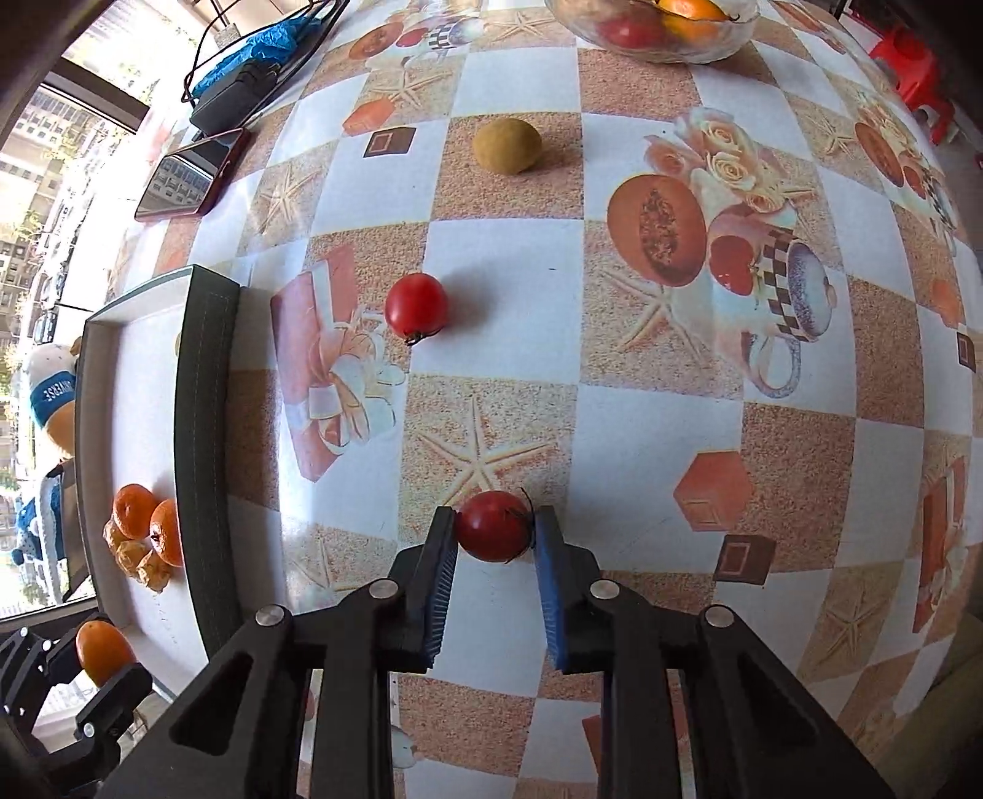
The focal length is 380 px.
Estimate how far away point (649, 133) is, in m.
0.119
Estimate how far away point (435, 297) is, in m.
0.118
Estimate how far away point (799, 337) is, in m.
0.108
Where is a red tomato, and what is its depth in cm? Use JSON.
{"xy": [418, 298], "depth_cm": 11.6}
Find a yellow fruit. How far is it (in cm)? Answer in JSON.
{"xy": [507, 145], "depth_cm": 11.1}
